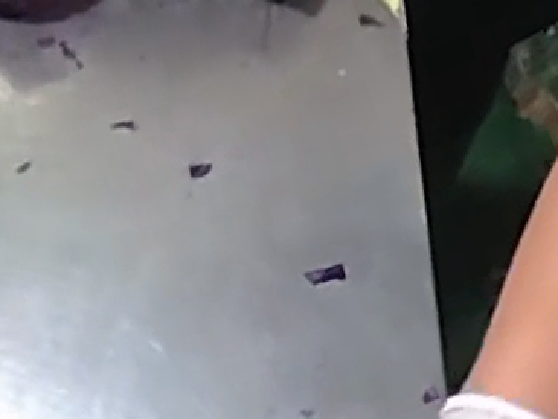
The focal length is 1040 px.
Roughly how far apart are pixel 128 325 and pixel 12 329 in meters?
0.058

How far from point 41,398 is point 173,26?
0.913ft

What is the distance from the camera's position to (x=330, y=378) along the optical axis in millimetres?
517

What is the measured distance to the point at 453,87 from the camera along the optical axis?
1.266 metres

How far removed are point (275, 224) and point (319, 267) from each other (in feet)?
0.117

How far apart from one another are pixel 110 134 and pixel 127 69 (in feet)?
0.163

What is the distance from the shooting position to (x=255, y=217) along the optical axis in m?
0.575

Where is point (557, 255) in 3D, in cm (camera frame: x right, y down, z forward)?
(10.7, 1.8, 41.3)

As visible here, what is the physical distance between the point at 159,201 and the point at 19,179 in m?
0.079

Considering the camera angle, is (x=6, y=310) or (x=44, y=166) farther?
(x=44, y=166)

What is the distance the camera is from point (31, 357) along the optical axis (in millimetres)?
500

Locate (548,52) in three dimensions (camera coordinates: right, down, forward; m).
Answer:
(0.441, -0.258, 1.775)

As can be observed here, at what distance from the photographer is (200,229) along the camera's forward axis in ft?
1.865

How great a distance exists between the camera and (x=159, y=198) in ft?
1.887

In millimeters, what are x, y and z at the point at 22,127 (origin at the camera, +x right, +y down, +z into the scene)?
(-147, -47, 588)

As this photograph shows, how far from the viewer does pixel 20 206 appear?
0.557 m

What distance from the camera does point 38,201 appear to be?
56.0cm

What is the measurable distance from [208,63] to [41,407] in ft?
0.822

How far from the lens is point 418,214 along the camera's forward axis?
1.926ft
